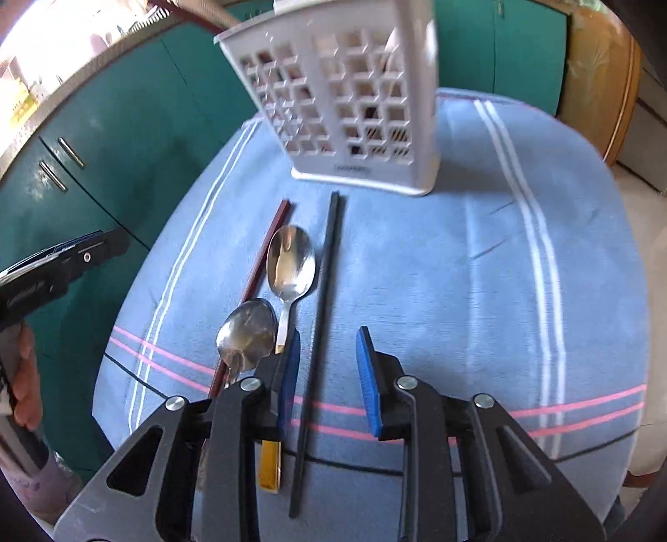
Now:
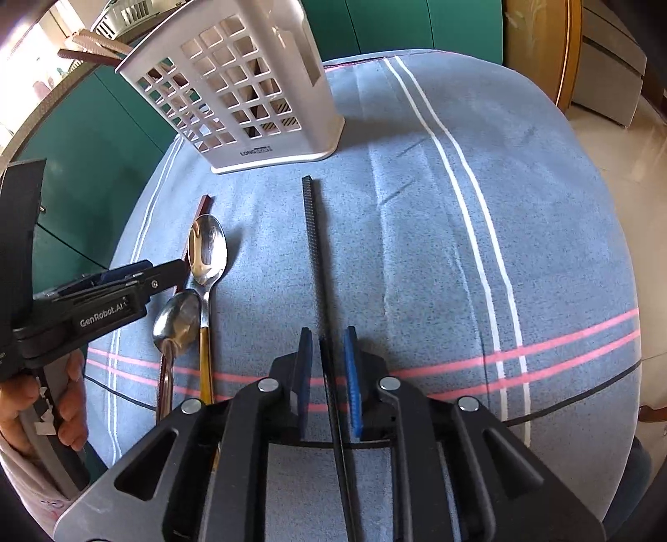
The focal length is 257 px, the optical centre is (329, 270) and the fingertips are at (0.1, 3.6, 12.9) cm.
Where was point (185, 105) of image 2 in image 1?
[291, 100]
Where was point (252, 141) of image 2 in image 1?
[353, 158]
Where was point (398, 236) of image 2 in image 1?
[486, 293]
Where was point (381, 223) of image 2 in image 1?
[472, 277]
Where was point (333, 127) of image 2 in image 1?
[432, 166]
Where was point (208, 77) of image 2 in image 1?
[332, 81]
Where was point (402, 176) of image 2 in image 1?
[493, 235]
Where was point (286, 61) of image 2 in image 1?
[422, 92]
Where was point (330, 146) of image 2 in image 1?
[427, 185]
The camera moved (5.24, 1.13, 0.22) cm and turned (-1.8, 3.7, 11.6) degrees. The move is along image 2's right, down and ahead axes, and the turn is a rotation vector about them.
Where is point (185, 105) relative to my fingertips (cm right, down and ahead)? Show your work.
Same point in image 1: (291, 100)
Lens distortion: too large to triangulate
Estimated depth ≈ 15.1 cm
Right of the camera ≈ -11.6 cm
Down from the camera ≈ -13.4 cm
From the fingertips = (right, down, depth) - fingertips = (-11.6, -13.4, 15.1) - (0.1, 3.6, 12.9) = (-11.7, -17.0, 2.2) cm
Between the fingers? no
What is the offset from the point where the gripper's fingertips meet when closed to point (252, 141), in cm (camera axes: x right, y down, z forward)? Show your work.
Same point in image 1: (353, 158)
Lens distortion: too large to triangulate
Estimated depth ≈ 19.0 cm
Right of the camera ≈ -6.6 cm
Down from the camera ≈ -10.9 cm
From the fingertips = (right, down, depth) - fingertips = (-6.6, -10.9, 19.0) - (0.1, 3.6, 12.9) = (-6.7, -14.5, 6.1) cm
Between the fingers? no
